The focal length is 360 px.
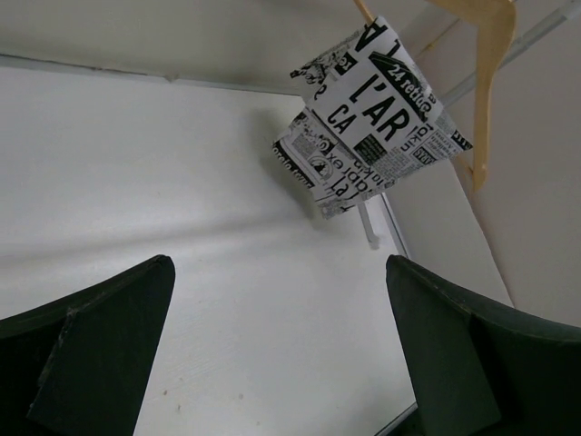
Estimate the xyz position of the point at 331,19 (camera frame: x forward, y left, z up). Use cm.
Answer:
(65.3, -7.2, 37.7)

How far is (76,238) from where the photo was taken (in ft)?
1.519

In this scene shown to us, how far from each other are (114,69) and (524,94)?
78.5 cm

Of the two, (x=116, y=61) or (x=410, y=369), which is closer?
(x=410, y=369)

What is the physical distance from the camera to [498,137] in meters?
0.767

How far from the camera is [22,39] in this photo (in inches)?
19.32

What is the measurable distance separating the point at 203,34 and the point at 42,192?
0.351 m

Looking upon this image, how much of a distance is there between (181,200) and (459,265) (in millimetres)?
633

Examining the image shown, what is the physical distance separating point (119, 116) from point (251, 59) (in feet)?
0.909

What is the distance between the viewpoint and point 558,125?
2.250 ft

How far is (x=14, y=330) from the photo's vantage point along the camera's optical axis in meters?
0.072

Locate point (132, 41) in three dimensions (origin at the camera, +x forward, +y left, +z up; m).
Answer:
(0.553, 0.254, 0.286)

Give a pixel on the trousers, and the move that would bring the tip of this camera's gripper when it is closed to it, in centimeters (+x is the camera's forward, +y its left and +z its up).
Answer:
(372, 136), offset (41.5, -13.2, 15.4)

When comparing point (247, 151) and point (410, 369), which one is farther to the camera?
point (247, 151)

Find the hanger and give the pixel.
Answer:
(487, 54)

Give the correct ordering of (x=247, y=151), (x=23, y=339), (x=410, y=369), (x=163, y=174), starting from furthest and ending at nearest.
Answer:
1. (x=247, y=151)
2. (x=163, y=174)
3. (x=410, y=369)
4. (x=23, y=339)

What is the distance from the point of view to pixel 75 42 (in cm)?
52.1

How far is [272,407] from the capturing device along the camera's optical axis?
0.531m

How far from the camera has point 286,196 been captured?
0.696 metres
